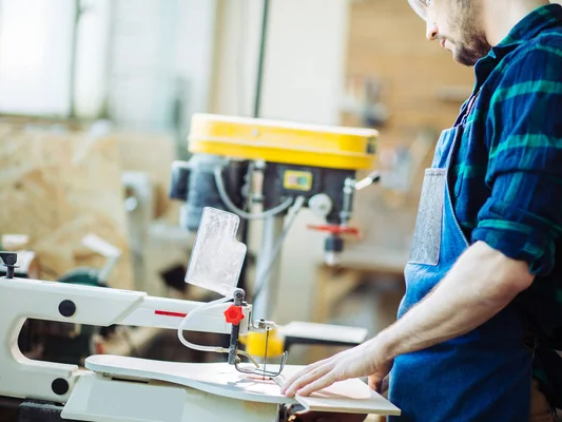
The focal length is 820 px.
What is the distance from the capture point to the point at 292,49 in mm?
5242

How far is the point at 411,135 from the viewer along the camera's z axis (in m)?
5.14

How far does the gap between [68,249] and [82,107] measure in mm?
1570

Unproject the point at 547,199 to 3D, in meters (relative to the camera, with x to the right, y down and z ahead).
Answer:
(0.38, -0.02, 1.16)

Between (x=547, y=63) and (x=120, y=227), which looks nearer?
(x=547, y=63)

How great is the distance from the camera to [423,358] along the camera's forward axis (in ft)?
4.53

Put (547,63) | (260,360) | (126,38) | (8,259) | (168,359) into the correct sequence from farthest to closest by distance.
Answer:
(126,38) → (168,359) → (260,360) → (8,259) → (547,63)

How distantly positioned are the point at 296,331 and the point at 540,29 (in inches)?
49.6

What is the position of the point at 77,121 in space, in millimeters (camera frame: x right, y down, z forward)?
(-1015, -444, 4087)

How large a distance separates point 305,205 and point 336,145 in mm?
215

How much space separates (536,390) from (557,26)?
62 cm

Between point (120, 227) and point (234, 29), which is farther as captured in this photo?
point (234, 29)

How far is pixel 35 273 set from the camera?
2.24m

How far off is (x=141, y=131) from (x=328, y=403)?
12.2 ft

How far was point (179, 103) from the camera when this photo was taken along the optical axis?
17.0 ft

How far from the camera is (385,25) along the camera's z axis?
5091mm

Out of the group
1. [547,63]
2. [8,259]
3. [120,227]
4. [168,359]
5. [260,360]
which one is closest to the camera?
[547,63]

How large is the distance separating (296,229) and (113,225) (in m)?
2.27

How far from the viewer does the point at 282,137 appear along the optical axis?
2420 millimetres

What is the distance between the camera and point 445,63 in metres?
5.06

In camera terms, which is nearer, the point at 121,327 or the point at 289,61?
the point at 121,327

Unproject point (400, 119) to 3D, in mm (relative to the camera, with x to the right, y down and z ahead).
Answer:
(750, -574, 5149)

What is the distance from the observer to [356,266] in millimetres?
4732
